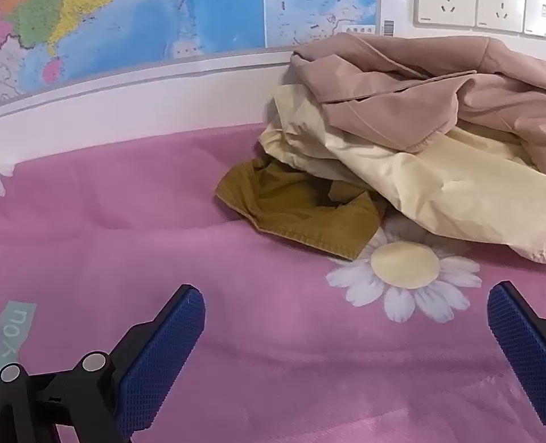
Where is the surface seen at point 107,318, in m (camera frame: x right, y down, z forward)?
(-0.151, 0.088, 0.283)

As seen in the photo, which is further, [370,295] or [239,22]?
[239,22]

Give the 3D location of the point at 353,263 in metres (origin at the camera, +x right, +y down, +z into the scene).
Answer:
(0.071, 0.038, 0.306)

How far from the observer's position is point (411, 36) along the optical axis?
1.151 ft

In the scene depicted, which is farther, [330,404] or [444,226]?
[444,226]

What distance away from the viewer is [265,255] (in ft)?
1.066

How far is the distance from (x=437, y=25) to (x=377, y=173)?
23.0 cm

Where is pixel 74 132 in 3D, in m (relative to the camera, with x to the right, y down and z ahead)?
(-0.266, -0.105, 0.399)

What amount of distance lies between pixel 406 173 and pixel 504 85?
12.1 centimetres

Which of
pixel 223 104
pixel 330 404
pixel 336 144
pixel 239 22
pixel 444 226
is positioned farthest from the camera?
pixel 223 104

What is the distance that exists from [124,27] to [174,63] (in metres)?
0.077

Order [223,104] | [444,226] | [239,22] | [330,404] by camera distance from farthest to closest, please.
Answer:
[223,104] > [239,22] > [444,226] > [330,404]

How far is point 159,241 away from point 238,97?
18.4cm

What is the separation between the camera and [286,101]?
1.156 feet

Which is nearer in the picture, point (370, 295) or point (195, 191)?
point (370, 295)

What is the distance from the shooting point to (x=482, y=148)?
0.276 m

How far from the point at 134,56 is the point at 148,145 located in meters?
0.109

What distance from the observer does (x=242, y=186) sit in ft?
1.251

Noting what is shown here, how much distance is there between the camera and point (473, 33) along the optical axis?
342 mm

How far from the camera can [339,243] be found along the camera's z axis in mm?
296

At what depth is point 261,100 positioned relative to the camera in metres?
0.395

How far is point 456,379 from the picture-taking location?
202mm

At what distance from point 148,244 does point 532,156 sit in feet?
1.288
